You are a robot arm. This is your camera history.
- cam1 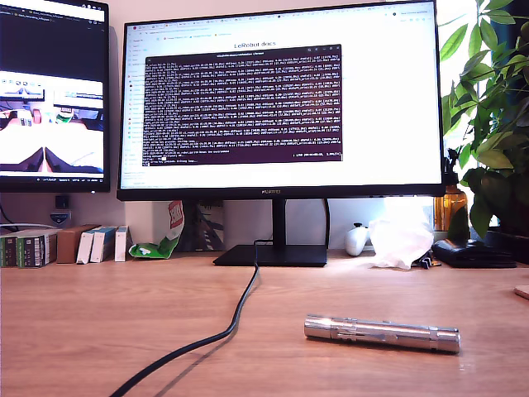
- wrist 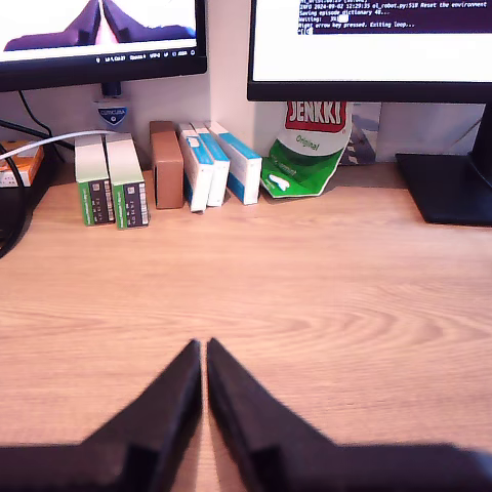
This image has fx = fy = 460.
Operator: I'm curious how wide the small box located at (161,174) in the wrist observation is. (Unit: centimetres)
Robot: approximately 3.1 centimeters
